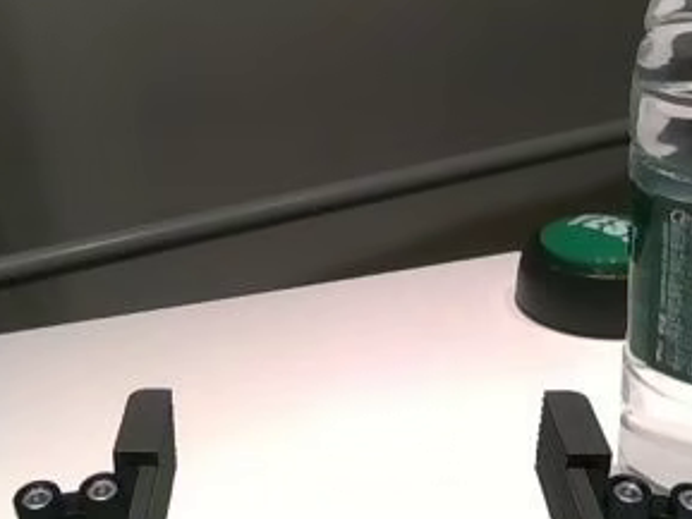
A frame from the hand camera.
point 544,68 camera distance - 105 cm
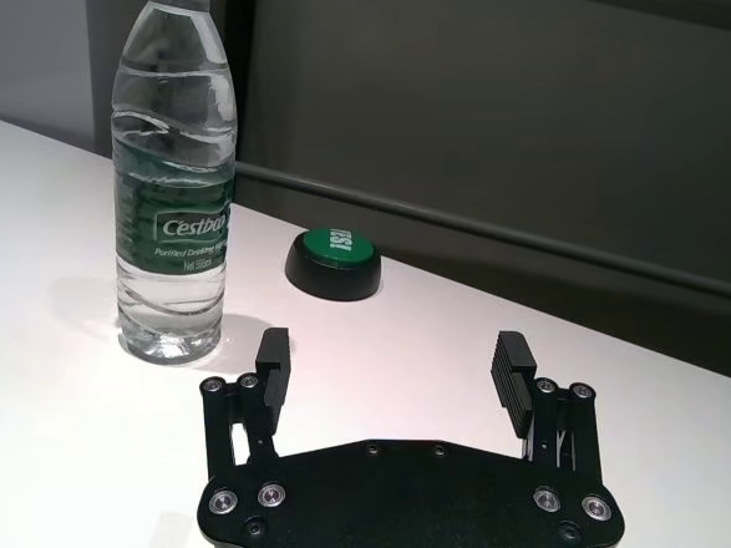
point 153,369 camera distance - 30 cm
